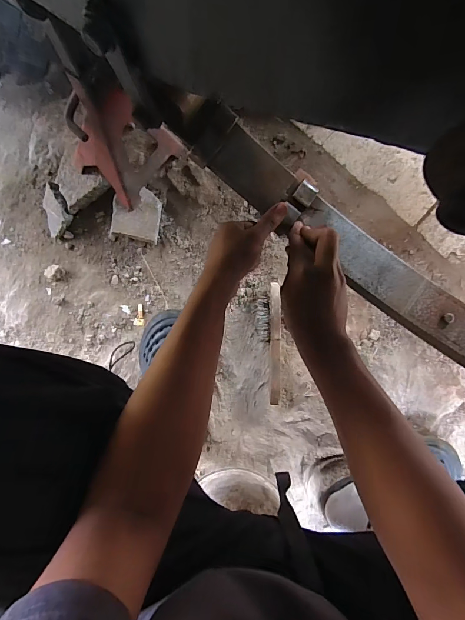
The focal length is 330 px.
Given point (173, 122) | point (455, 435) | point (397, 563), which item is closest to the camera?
point (397, 563)

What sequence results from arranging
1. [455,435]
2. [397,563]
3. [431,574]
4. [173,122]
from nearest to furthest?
[431,574] → [397,563] → [173,122] → [455,435]

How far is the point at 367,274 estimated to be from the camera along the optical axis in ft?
1.489

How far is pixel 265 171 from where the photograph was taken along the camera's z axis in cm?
43.0

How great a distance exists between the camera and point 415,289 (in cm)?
45.1

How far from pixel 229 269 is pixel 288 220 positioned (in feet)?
0.384

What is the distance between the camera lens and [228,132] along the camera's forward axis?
0.404 metres

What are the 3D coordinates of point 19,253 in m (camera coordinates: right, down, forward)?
(-0.484, -0.127, 0.753)

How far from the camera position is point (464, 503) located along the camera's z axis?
0.279 meters

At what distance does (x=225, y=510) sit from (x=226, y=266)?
1.104 ft

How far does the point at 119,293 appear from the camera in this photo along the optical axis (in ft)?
2.380

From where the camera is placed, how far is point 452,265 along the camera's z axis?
2.293 ft

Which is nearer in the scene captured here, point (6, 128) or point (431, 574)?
point (431, 574)

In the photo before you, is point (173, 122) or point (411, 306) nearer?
point (173, 122)

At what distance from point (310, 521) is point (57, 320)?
0.676 meters

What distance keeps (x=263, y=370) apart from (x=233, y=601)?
0.419 m

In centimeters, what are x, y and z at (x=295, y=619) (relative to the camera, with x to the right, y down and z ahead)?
(5.3, 26.4, 28.3)

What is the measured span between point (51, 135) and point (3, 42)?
0.568 ft

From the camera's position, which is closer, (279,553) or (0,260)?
(279,553)

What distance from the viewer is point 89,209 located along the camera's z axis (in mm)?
729

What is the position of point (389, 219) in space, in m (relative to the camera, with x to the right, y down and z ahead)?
(0.337, -0.194, 0.711)

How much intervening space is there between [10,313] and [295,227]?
65.7cm

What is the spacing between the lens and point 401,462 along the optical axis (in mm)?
303
